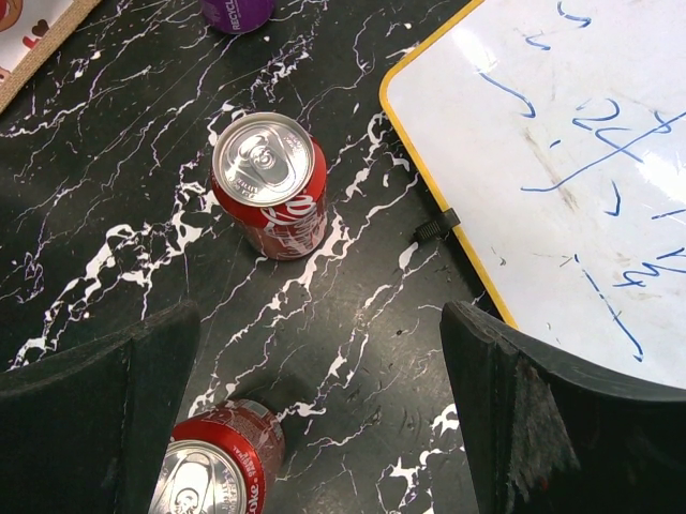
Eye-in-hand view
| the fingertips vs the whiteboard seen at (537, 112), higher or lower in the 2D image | lower |
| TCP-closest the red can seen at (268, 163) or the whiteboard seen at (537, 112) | the red can |
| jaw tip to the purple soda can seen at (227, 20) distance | 30 cm |
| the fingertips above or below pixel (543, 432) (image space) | above |
